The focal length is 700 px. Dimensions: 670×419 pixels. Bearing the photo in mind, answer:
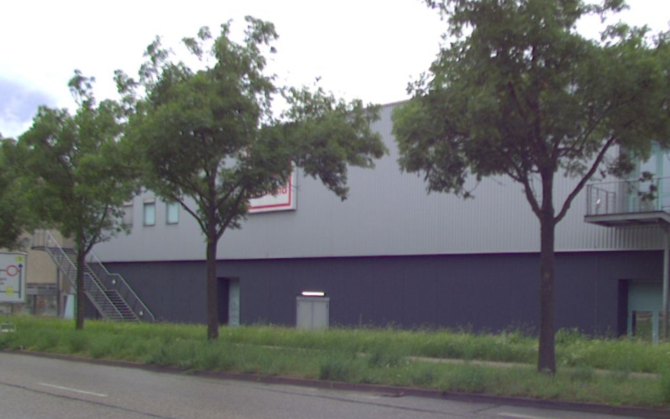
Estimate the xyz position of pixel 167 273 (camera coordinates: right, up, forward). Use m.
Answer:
(-10.62, -4.03, 45.34)

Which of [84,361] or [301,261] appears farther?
[301,261]

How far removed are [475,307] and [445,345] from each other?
34.1 feet

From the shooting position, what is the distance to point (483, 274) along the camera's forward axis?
28.9 meters

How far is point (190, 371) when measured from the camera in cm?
1670

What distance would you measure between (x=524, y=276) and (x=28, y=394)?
19.8 m

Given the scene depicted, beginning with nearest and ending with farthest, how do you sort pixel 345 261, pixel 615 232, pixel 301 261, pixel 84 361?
pixel 84 361, pixel 615 232, pixel 345 261, pixel 301 261

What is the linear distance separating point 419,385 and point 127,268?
39.2 m

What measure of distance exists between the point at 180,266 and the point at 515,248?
23.9 m

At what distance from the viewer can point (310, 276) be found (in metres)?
36.2

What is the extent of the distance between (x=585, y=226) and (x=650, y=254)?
102 inches

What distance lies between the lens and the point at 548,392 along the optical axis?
35.9 ft

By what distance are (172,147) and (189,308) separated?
1082 inches

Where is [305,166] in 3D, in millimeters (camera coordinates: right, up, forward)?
(-707, 985, 17397)

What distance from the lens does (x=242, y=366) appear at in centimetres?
1608

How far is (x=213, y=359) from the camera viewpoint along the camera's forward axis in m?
16.2

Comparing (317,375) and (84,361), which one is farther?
(84,361)

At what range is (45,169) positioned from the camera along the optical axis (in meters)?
23.1

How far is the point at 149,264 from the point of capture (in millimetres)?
46479

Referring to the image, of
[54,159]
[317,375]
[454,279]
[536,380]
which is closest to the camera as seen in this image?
[536,380]

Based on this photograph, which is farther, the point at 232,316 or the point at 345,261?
the point at 232,316

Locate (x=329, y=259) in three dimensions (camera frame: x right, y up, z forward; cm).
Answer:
(-22, -246, 3504)

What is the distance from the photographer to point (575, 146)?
13.0 m
